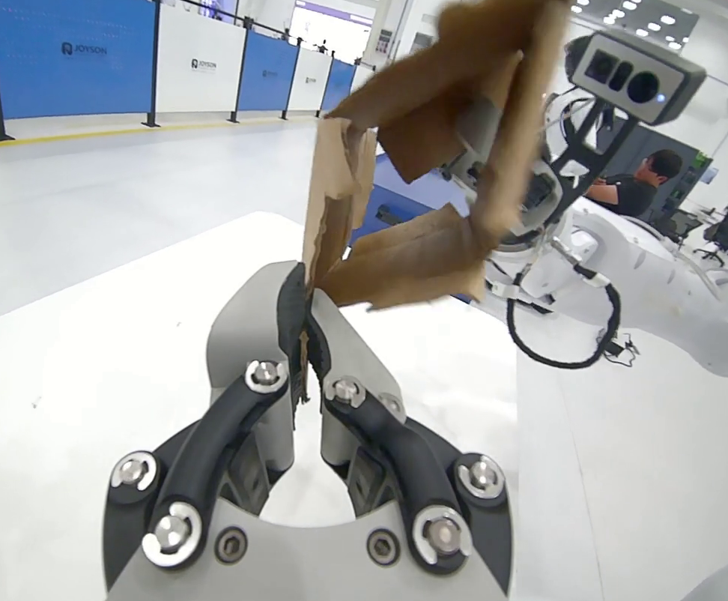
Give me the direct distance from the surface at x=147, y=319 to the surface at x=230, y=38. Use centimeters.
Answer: 420.6 cm.
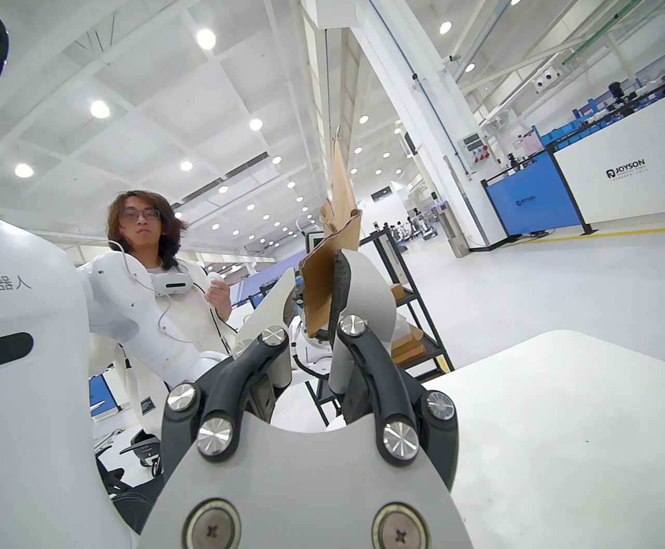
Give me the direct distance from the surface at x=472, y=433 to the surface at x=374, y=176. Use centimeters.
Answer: 539.7 cm.
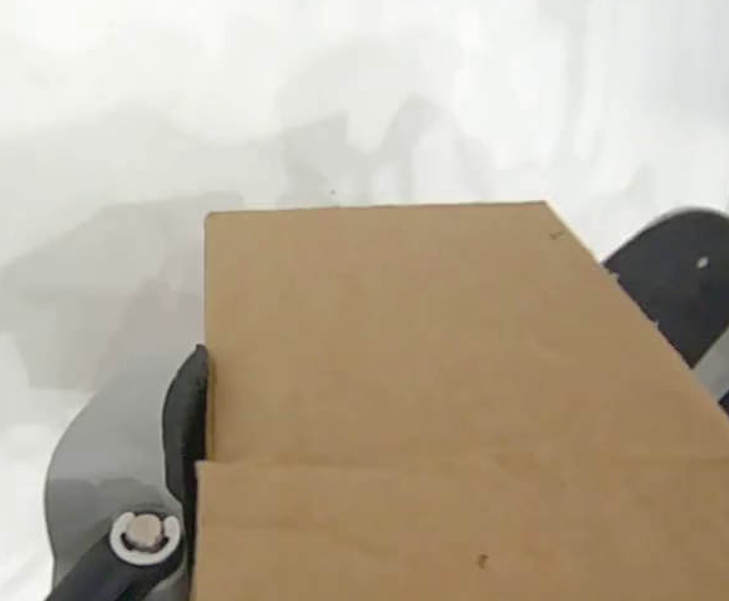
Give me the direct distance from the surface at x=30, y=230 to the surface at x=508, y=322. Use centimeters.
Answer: 10.7 cm.
